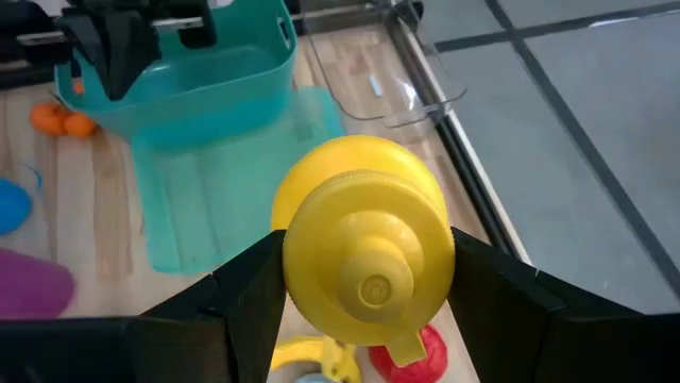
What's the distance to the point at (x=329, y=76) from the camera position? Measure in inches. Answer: Approximately 22.1 in.
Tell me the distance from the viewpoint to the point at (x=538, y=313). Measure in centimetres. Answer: 6.1 cm or so.
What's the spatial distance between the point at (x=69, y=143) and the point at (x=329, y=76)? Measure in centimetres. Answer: Best guess: 39.4 cm.
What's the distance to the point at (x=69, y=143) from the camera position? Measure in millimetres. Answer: Depth: 484 mm.
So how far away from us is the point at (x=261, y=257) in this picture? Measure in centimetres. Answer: Looks like 8.3 cm.
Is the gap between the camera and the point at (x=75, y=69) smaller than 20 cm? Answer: No.
